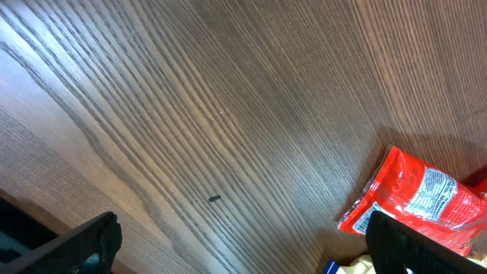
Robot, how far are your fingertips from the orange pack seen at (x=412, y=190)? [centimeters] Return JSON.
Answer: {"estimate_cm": 21.8}
